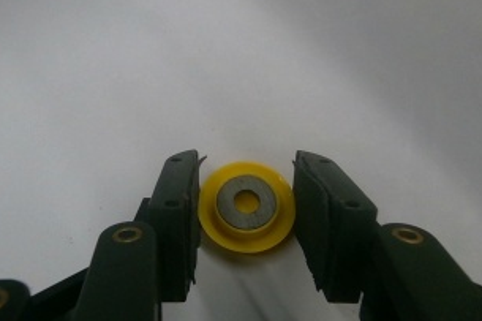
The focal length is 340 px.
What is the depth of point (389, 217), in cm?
10.7
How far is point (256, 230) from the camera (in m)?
0.091
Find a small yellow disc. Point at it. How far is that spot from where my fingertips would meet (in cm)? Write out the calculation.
Where the fingertips would meet: pixel (246, 198), depth: about 11.2 cm
Small yellow disc: pixel (245, 237), depth: about 9.6 cm
Forward = object depth - fingertip depth = 9.6 - 11.2 = -1.6 cm
Right of the fingertips: about -0.1 cm
Down from the fingertips: about 1.0 cm
Straight-line distance = sqrt(forward^2 + right^2 + down^2) = sqrt((-1.6)^2 + (-0.1)^2 + 1.0^2) = 1.9 cm
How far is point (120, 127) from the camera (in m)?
0.124
